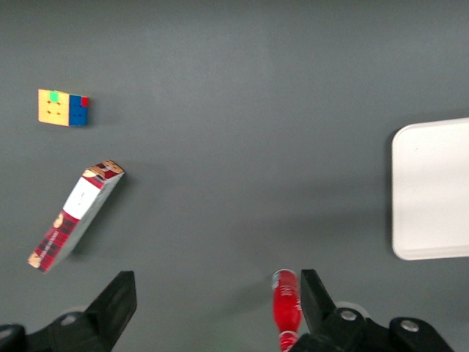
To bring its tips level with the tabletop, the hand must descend 0.404 m.
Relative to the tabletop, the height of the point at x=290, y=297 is 0.092 m.
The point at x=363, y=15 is 0.000 m above the tabletop.
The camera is 0.551 m above the tabletop.
